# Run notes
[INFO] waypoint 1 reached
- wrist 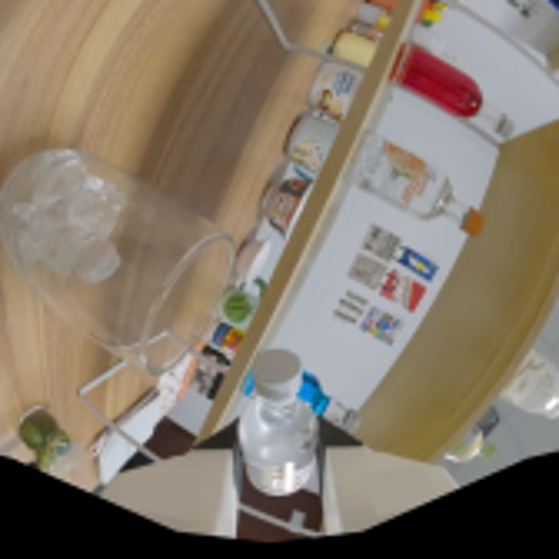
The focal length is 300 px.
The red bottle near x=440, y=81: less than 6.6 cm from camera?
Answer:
nope
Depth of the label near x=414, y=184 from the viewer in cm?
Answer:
15.1
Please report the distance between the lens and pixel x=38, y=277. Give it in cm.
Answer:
8.8
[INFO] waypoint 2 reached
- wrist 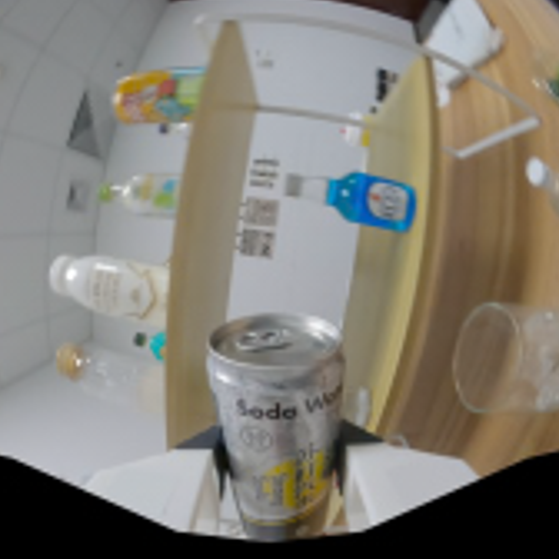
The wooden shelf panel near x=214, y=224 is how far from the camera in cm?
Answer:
25.1
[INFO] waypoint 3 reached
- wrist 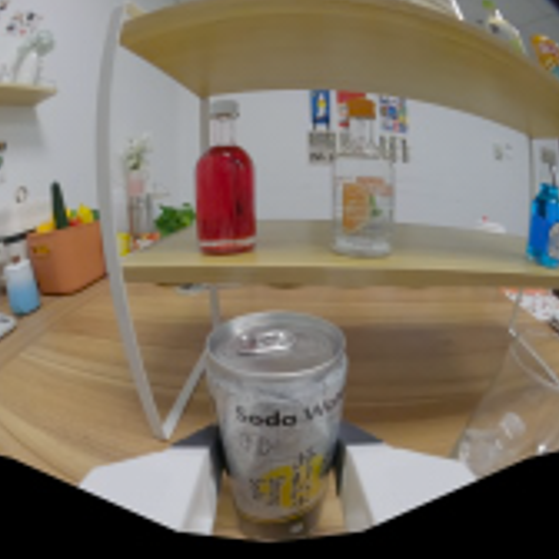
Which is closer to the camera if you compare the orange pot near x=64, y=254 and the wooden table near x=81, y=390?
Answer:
wooden table
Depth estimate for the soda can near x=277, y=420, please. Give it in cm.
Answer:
8.7
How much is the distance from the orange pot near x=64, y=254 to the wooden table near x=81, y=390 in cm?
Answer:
38.0
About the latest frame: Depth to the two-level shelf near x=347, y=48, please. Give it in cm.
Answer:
16.6
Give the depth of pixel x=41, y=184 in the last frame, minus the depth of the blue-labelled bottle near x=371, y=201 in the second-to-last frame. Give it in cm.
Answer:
51.9
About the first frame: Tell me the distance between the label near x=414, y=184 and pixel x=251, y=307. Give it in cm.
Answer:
53.6
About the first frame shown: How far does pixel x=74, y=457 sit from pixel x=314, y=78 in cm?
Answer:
68.2
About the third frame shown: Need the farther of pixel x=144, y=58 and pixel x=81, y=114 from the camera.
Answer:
pixel x=81, y=114
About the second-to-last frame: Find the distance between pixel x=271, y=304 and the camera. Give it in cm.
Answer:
208.6
